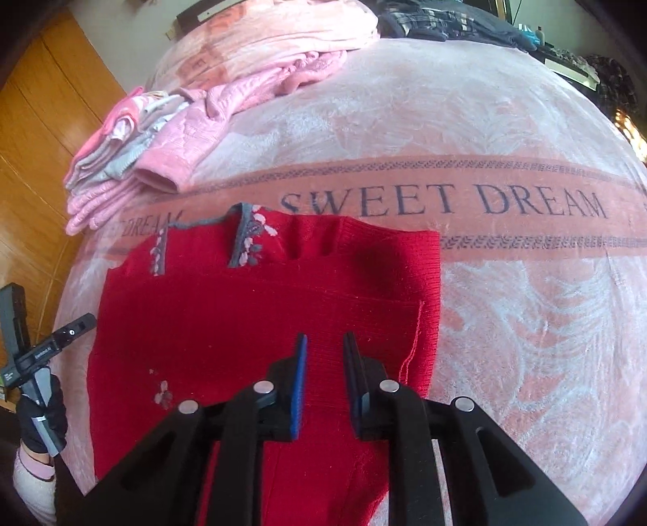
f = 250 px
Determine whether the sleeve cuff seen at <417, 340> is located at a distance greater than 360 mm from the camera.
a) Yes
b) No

b

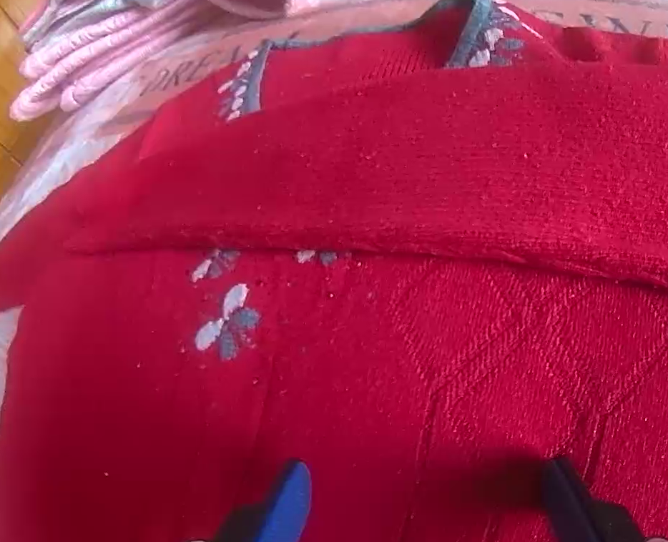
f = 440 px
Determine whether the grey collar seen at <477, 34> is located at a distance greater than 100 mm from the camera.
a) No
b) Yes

b

